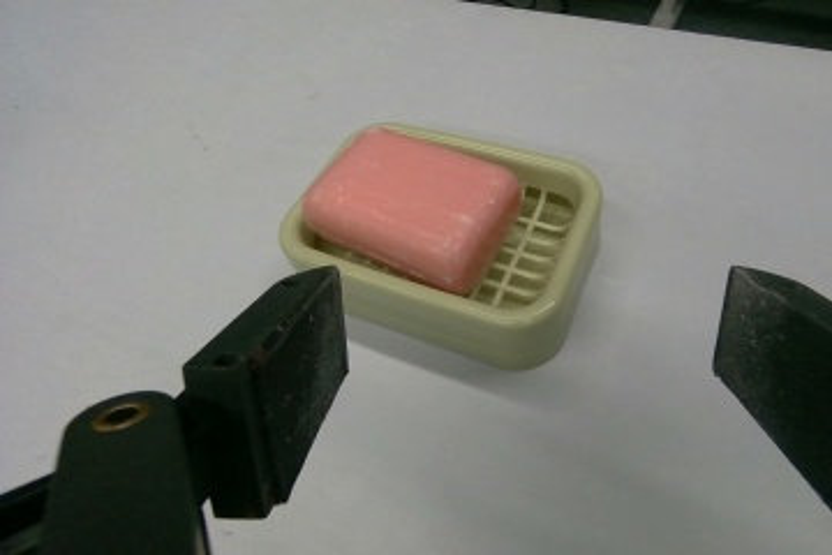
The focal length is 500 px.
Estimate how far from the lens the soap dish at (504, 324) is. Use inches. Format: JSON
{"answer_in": 6.8}
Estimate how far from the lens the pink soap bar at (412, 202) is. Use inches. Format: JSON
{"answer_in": 7.5}
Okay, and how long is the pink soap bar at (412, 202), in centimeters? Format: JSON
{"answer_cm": 7.6}
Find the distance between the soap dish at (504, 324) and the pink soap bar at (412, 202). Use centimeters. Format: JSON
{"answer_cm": 5.9}
